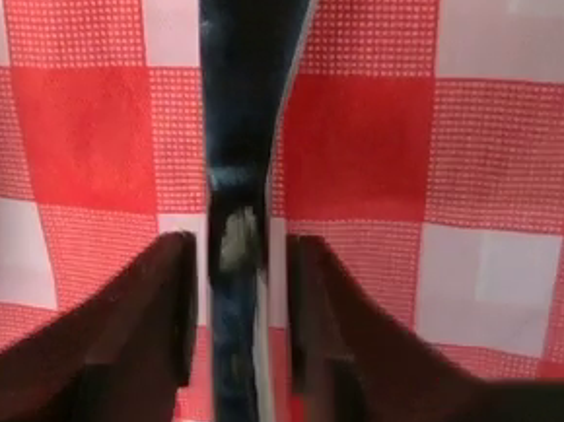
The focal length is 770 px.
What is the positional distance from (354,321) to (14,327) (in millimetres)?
124

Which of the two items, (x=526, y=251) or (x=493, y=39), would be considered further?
(x=526, y=251)

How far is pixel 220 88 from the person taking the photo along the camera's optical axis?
0.412 ft

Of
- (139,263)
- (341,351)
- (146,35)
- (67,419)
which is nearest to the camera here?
(67,419)

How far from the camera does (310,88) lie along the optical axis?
0.488 ft

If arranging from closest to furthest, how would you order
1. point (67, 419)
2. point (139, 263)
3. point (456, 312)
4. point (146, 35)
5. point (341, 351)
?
point (67, 419)
point (341, 351)
point (139, 263)
point (146, 35)
point (456, 312)

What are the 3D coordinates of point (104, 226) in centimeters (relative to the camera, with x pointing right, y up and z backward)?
(-4.1, -0.3, -17.4)

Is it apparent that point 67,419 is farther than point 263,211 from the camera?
No

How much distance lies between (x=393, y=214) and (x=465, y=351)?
0.038 m

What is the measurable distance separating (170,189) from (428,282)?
0.059 m

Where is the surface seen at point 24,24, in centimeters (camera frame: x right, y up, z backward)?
(-5.3, 3.8, -15.2)

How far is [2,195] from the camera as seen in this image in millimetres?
175

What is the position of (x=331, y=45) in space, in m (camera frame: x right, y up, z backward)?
(0.009, 0.032, -0.144)

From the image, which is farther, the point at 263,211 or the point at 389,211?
the point at 389,211

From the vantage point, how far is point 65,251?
180 mm

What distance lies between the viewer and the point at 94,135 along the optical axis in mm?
162

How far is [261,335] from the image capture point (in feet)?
0.486

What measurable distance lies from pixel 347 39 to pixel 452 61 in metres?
0.020

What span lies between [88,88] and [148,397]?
7.6cm

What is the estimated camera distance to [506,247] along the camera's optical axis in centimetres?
16.0

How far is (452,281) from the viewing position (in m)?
0.166

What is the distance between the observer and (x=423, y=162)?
0.153m

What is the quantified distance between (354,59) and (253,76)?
0.028m
